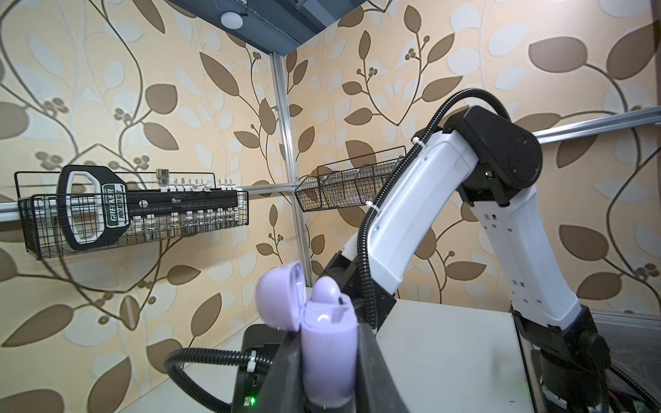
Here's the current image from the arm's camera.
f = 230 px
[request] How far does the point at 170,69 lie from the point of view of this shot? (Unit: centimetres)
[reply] about 65.6 cm
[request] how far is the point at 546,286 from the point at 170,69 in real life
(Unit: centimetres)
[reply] about 93.7 cm
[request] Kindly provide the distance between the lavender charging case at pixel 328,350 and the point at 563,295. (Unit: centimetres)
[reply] about 38.4 cm
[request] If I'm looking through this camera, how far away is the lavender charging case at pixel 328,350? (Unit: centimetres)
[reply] about 7.2 cm
